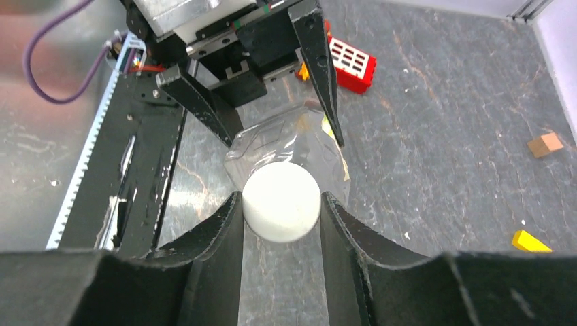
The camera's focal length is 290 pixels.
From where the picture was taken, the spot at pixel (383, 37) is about 583 mm away.
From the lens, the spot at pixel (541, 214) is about 474 mm away.
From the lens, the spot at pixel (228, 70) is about 254 mm away.
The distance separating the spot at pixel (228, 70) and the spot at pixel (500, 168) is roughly 490 mm.
